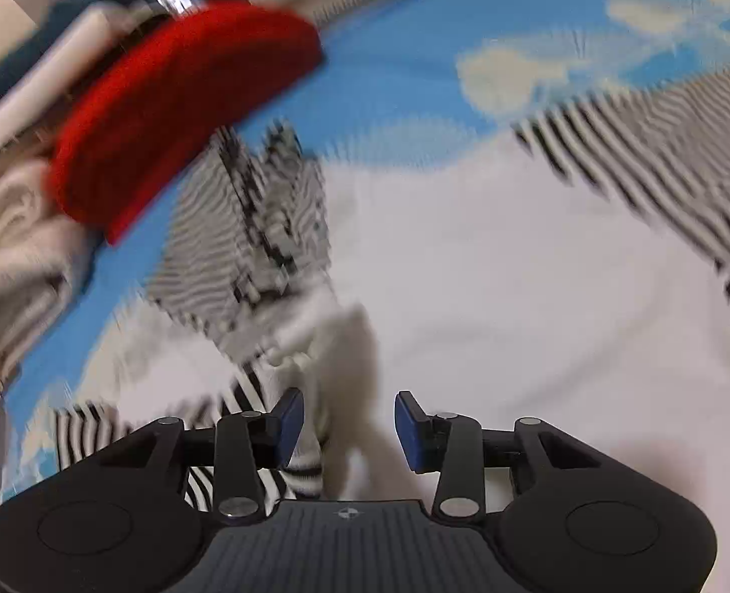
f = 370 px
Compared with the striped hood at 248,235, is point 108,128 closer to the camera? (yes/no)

No

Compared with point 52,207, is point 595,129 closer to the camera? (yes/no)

Yes

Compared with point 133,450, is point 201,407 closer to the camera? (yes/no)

No

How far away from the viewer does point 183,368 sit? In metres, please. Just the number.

0.310

